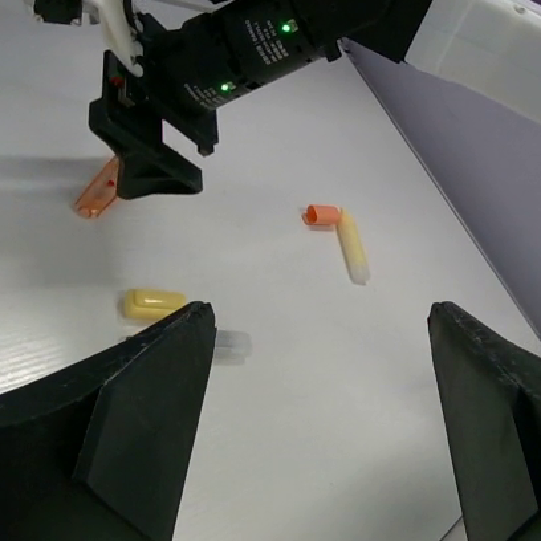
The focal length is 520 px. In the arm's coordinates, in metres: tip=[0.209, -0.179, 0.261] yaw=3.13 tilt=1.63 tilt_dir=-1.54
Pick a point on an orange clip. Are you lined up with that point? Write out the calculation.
Orange clip: at (100, 194)
Going straight down, the gripper lands at: (78, 525)
Gap right in the image ≈ -0.066 m, after correcting for the viewing angle (in raw pixels, the point is right of the landing spot)
Gap up in the image ≈ 0.241 m
Image right, in the arm's axes = (cos(yaw), sin(yaw)) = (cos(3.13), sin(3.13)) = (-1.000, 0.012)
Image up, in the arm's axes = (-sin(yaw), cos(yaw)) = (-0.012, -1.000)
Move = gap right × image right + gap up × image up = -0.066 × (-1.000, 0.012) + 0.241 × (-0.012, -1.000) = (0.063, -0.242) m
Target = tip + move = (0.209, -0.179) + (0.063, -0.242) = (0.272, -0.421) m
Length of the move = √(0.063² + (-0.242)²) = 0.250 m
Lined up (within 0.02 m)? 0.250 ≥ 0.02, so no
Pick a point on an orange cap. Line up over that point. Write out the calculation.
Orange cap: at (320, 214)
Going straight down, the gripper lands at: (78, 525)
Gap right in the image ≈ 0.147 m
Gap up in the image ≈ 0.345 m
Image right, in the arm's axes = (cos(yaw), sin(yaw)) = (cos(3.13), sin(3.13)) = (-1.000, 0.012)
Image up, in the arm's axes = (-sin(yaw), cos(yaw)) = (-0.012, -1.000)
Move = gap right × image right + gap up × image up = 0.147 × (-1.000, 0.012) + 0.345 × (-0.012, -1.000) = (-0.151, -0.343) m
Target = tip + move = (0.209, -0.179) + (-0.151, -0.343) = (0.058, -0.522) m
Length of the move = √((-0.151)² + (-0.343)²) = 0.375 m
Already lined up (within 0.02 m)? 0.375 ≥ 0.02, so no
